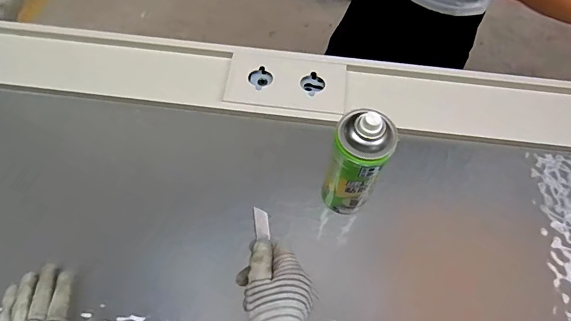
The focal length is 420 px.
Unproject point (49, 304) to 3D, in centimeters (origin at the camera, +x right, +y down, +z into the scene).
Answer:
(-27.1, 16.6, 48.7)

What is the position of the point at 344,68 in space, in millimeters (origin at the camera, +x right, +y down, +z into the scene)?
(94, -146, 670)

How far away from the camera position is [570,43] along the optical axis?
1935 mm

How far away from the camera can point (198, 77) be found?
32.90 inches

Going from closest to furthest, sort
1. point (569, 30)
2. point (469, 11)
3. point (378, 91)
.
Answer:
point (378, 91) < point (469, 11) < point (569, 30)

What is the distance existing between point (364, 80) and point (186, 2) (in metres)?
1.70

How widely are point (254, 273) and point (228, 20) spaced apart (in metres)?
1.79

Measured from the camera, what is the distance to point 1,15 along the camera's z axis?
795mm

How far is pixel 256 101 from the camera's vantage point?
649 mm

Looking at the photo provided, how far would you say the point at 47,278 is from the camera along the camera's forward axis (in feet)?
1.67

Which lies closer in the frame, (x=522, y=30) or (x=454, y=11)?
(x=454, y=11)

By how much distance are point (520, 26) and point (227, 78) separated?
72.03 inches

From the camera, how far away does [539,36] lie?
6.453 feet

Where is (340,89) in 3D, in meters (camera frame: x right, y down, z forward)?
(0.084, -0.109, 0.651)

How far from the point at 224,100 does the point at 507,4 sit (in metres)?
1.80

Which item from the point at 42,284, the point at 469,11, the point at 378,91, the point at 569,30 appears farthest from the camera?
the point at 569,30

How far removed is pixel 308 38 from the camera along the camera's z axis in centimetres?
204.3

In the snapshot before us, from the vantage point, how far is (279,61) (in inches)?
26.46

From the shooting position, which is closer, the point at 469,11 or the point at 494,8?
the point at 469,11

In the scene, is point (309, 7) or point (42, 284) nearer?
point (42, 284)

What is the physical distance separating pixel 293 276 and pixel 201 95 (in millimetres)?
496

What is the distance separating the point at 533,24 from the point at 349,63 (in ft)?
5.61

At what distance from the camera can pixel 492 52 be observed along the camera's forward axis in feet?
6.17
